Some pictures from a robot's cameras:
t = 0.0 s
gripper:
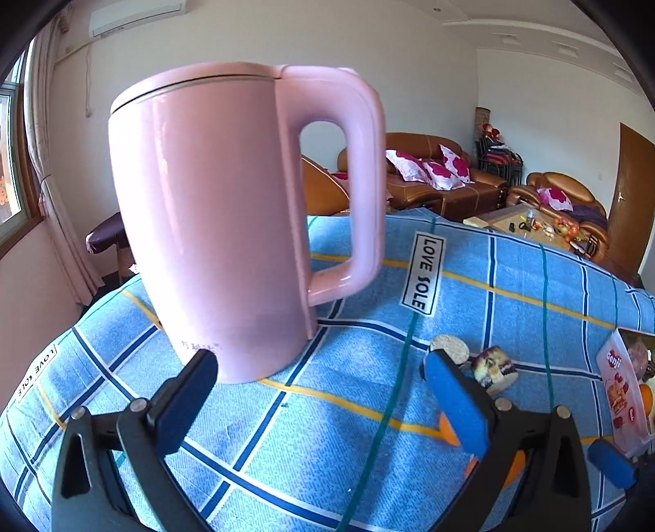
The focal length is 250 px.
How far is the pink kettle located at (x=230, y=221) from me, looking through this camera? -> 12.5 centimetres
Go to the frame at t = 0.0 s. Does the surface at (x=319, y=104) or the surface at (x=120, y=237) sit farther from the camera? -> the surface at (x=120, y=237)
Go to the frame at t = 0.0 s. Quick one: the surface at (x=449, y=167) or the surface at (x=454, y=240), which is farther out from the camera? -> the surface at (x=449, y=167)
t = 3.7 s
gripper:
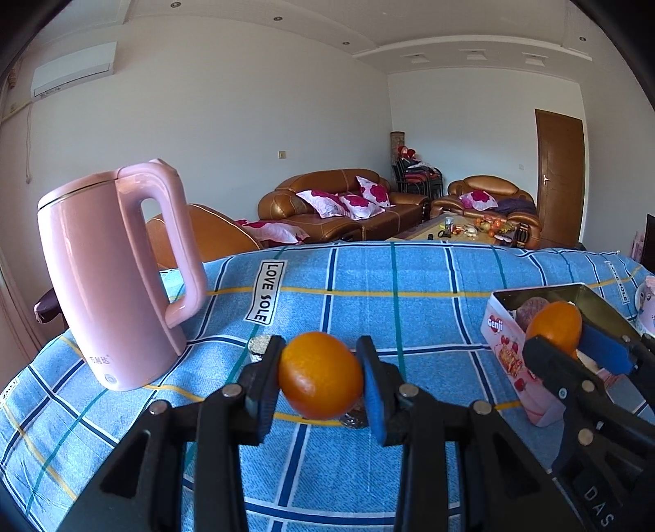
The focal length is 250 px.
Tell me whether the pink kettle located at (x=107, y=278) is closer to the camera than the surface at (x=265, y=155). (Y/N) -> Y
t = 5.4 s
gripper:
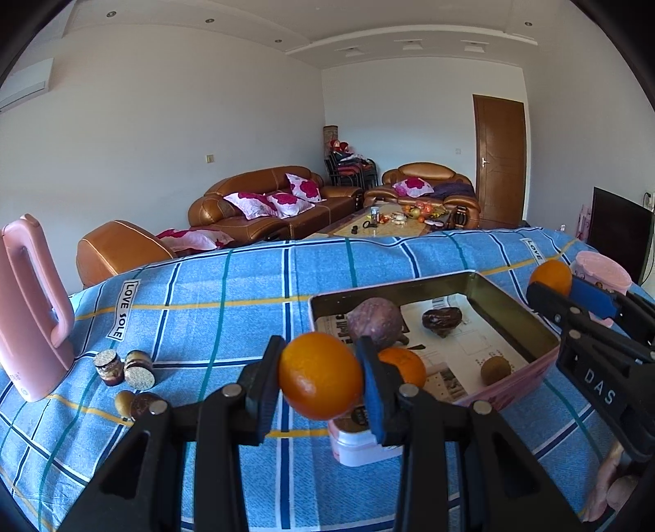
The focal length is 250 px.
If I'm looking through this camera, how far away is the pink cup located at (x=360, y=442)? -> 11.2 centimetres
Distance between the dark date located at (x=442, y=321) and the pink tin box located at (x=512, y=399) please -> 10.4 centimetres
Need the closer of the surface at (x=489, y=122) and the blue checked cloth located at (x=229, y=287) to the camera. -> the blue checked cloth located at (x=229, y=287)
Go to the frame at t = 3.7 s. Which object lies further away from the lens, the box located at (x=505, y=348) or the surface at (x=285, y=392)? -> the box located at (x=505, y=348)
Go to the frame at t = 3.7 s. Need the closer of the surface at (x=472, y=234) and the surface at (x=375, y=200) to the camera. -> the surface at (x=472, y=234)
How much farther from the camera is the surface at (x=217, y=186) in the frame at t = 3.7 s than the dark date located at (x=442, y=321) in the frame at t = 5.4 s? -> 184.9 centimetres
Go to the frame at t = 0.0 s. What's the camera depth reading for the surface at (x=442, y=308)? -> 21.9 centimetres
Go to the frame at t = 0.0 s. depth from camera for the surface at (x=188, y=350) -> 16.2 centimetres
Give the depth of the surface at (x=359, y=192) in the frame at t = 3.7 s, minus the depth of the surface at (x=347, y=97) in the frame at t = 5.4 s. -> -66.1 centimetres
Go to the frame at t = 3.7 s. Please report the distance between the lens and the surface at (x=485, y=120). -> 273.3 centimetres
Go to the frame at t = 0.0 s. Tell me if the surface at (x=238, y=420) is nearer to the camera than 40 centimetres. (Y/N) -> Y
